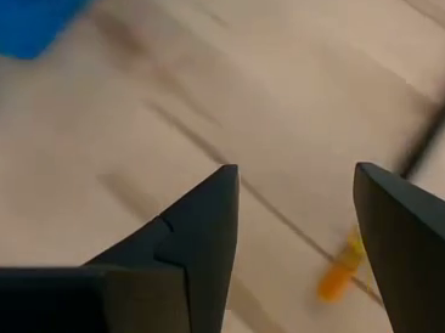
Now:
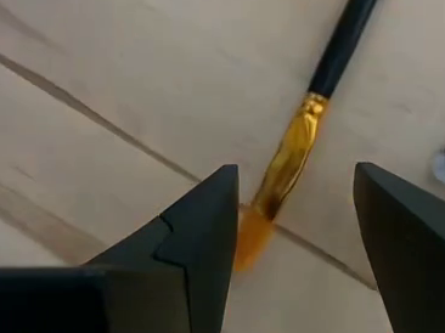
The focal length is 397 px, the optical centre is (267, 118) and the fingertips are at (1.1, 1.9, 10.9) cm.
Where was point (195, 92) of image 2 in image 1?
[310, 174]
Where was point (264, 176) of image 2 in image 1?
[349, 241]
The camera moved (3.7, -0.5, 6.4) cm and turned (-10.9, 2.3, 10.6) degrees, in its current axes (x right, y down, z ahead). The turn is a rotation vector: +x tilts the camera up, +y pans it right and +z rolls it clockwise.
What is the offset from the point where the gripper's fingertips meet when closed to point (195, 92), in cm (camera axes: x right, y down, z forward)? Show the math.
Same point in image 1: (310, 174)
Lens distortion: small
Corrected for the turn = (310, 174) rotated by (10.9, -2.3, -10.6) degrees = (296, 91)
Disparity in x = 296 - 195 = 101 px
Pixels from centre = 296 - 267 = 29 px
Depth = (focal length × move right - pixels from centre × move ahead) / disparity = (397 × 3.7 - 29 × 6.4) / 101 = (1468.9 - 185.6) / 101 = 1283.3 / 101 = 12.7 cm
Right of the camera = (x - centre x) × depth / focal length = (195 - 267) × 12.7 / 397 = -2.3 cm
Down from the camera = (y - centre y) × depth / focal length = (92 - 118) × 12.7 / 397 = -0.8 cm
From the fingertips = (right, down, depth) - fingertips = (-2.3, -0.8, 12.7) - (1.1, 1.9, 10.9) = (-3.4, -2.7, 1.8) cm
Between the fingers? no
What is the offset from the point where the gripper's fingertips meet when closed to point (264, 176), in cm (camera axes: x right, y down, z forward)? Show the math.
Same point in image 1: (349, 241)
Lens distortion: small
Corrected for the turn = (349, 241) rotated by (10.9, -2.3, -10.6) degrees = (343, 147)
Disparity in x = 343 - 264 = 79 px
Pixels from centre = 343 - 267 = 76 px
Depth = (focal length × move right - pixels from centre × move ahead) / disparity = (397 × 3.7 - 76 × 6.4) / 79 = (1468.9 - 486.4) / 79 = 982.5 / 79 = 12.4 cm
Right of the camera = (x - centre x) × depth / focal length = (264 - 267) × 12.4 / 397 = -0.1 cm
Down from the camera = (y - centre y) × depth / focal length = (176 - 118) × 12.4 / 397 = 1.8 cm
From the fingertips = (right, down, depth) - fingertips = (-0.1, 1.8, 12.4) - (1.1, 1.9, 10.9) = (-1.2, -0.1, 1.5) cm
Between the fingers? maybe
